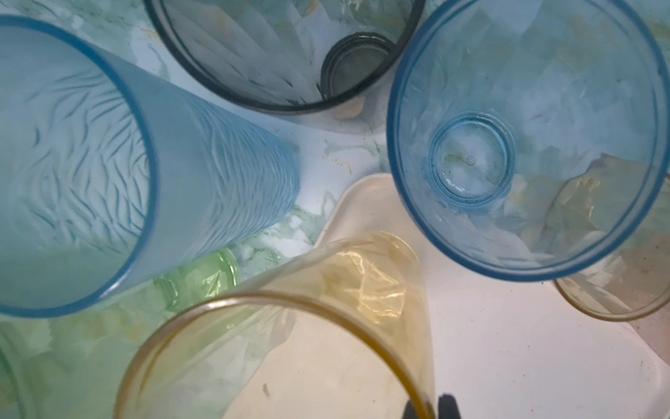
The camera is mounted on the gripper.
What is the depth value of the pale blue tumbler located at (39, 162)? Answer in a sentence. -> The distance from the camera to the pale blue tumbler located at (39, 162) is 175 mm.
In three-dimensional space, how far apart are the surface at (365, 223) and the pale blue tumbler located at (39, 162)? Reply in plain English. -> Straight-line distance, the surface at (365, 223) to the pale blue tumbler located at (39, 162): 155 mm.
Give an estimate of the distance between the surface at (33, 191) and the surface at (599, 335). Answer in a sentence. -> A straight line from the surface at (33, 191) to the surface at (599, 335) would be 315 mm long.
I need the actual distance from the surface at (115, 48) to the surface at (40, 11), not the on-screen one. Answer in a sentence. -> The estimated distance from the surface at (40, 11) to the surface at (115, 48) is 53 mm.
